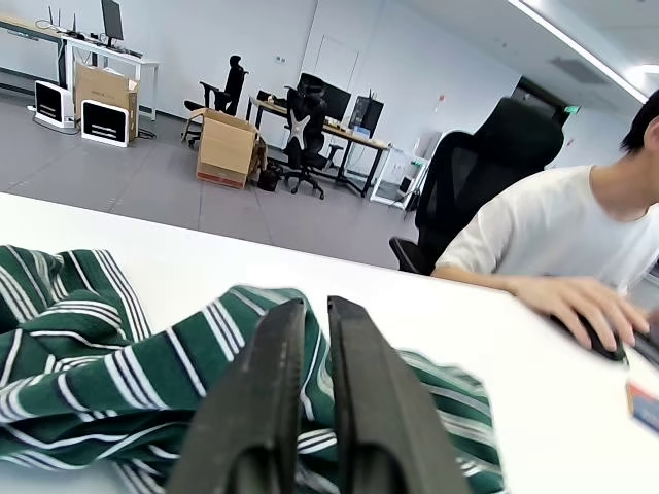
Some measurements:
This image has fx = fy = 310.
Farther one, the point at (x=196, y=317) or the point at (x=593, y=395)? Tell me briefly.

The point at (x=593, y=395) sits farther back.

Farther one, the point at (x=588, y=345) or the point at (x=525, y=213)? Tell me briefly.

The point at (x=525, y=213) sits farther back.

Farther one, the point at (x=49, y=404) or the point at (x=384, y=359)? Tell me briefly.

The point at (x=49, y=404) sits farther back.

